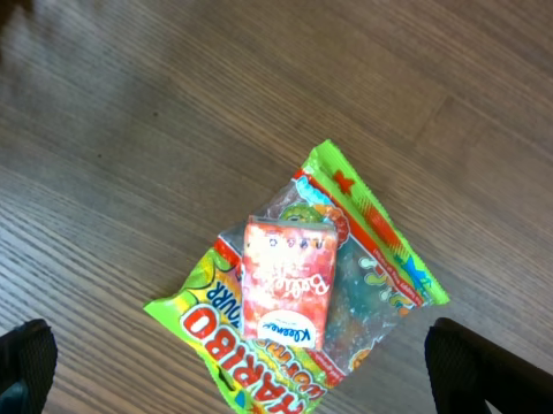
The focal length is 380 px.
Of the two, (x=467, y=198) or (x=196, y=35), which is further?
(x=467, y=198)

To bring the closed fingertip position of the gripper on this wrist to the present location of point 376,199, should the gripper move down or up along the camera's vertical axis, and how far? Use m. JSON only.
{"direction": "up", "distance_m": 0.039}

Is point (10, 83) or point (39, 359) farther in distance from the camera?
point (10, 83)

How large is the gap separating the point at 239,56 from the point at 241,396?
0.772 ft

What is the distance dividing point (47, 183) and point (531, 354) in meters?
0.38

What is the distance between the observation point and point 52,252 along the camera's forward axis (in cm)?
24.1

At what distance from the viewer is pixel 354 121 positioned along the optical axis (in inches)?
10.26

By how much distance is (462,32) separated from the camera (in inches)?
10.38

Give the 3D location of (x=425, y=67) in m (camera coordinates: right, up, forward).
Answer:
(0.101, 0.095, 0.263)

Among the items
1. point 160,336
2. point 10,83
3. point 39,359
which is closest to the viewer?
point 39,359

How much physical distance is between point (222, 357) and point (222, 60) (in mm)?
193

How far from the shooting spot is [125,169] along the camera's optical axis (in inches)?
9.47

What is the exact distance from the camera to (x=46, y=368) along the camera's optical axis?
3.44 inches

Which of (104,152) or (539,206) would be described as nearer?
(104,152)

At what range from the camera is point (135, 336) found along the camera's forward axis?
25.8cm

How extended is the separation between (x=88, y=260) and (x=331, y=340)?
0.17 metres

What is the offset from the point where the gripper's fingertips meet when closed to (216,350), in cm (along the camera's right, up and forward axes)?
(-3.0, -5.9, 14.5)

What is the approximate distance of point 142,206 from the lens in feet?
0.81

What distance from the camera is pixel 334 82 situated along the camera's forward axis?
0.835 ft

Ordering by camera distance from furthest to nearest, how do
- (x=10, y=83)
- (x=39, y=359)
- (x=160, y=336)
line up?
1. (x=160, y=336)
2. (x=10, y=83)
3. (x=39, y=359)

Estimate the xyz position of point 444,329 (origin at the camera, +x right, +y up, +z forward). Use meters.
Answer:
(0.040, -0.029, 0.092)

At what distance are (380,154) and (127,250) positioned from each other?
7.37 inches

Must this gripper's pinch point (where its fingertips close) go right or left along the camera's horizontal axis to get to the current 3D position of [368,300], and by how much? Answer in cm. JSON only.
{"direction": "right", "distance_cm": 6.7}

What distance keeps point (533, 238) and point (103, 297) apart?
1.044 ft

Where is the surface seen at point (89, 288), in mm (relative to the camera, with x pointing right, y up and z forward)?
(-130, -56, 248)

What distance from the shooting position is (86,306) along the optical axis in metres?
0.25

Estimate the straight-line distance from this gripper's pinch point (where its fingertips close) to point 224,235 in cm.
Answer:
16.5
